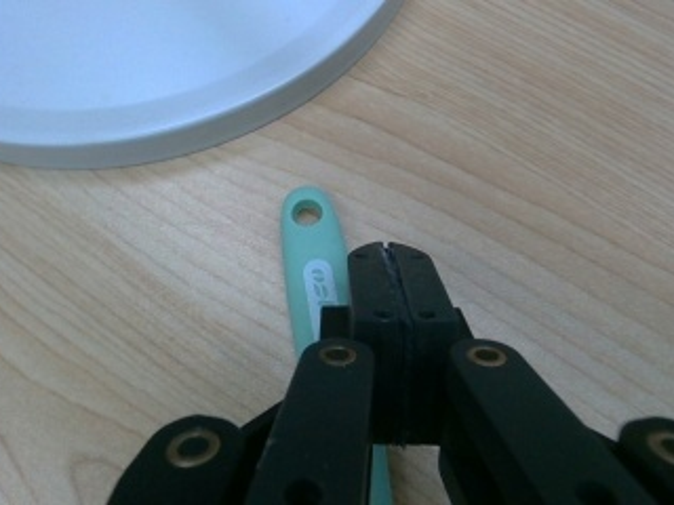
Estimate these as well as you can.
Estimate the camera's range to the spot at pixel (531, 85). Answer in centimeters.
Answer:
14.0 centimeters.
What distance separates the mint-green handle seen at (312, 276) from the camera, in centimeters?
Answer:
10.5 centimeters.
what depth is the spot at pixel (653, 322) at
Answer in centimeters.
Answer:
11.5 centimeters.
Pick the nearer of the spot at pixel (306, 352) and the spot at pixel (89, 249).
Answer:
The spot at pixel (306, 352).
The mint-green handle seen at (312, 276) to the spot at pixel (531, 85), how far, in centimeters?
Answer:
9.4 centimeters.
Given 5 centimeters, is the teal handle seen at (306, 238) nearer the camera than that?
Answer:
Nope.
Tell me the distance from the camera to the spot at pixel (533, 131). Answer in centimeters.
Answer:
13.4 centimeters.
